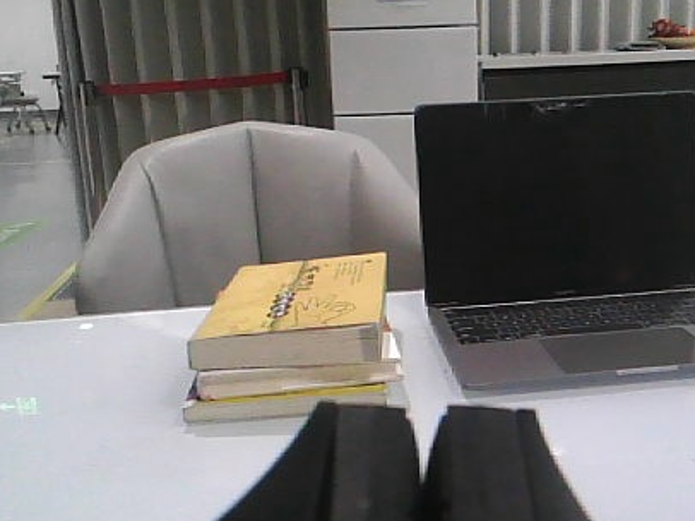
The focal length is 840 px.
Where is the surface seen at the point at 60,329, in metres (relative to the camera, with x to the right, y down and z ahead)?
(-0.287, 0.070, 0.883)

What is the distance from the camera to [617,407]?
618 mm

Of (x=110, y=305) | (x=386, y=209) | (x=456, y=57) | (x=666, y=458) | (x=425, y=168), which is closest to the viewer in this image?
(x=666, y=458)

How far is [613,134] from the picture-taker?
0.844 metres

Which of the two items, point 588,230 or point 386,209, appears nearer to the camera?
point 588,230

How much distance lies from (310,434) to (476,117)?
75.9cm

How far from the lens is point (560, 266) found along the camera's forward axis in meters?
0.853

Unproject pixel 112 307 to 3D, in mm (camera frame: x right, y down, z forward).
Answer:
(-288, 58, 1070)

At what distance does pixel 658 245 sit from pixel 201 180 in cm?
62.8

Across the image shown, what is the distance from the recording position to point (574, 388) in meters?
0.656

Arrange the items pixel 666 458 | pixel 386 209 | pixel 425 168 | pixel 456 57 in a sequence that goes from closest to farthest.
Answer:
pixel 666 458 < pixel 425 168 < pixel 386 209 < pixel 456 57

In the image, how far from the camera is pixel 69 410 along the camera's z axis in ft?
2.265

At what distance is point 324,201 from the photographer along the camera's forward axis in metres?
1.200

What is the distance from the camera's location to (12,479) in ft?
1.924

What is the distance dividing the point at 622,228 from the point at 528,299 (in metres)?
0.123

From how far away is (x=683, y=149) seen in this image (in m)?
0.850

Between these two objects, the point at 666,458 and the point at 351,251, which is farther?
the point at 351,251

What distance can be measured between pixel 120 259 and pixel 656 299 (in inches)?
25.73

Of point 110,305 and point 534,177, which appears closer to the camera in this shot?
point 534,177

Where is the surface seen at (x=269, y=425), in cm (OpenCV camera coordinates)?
(-5.8, 12.3, 63.2)

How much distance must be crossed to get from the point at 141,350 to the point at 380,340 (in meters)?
0.269

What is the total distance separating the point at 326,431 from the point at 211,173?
3.643ft

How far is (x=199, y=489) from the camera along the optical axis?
0.550 m
